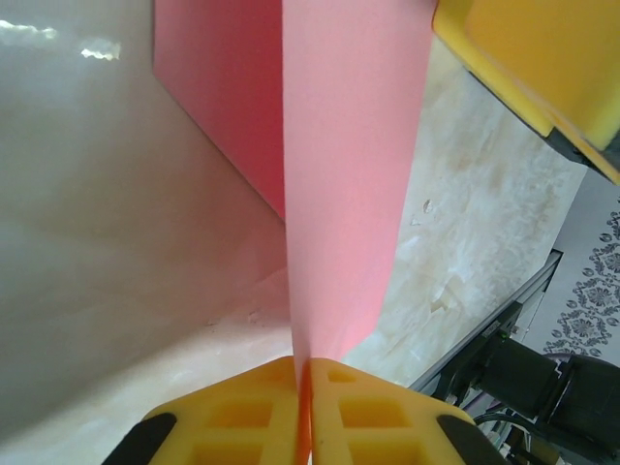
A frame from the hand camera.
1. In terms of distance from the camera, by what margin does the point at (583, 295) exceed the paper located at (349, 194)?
Around 47.2 cm.
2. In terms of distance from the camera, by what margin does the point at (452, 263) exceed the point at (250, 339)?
Around 11.2 cm.
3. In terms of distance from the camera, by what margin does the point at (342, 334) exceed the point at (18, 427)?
Around 6.5 cm.
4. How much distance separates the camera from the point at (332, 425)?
Around 6.0 cm.
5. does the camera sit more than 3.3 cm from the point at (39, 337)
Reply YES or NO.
YES.
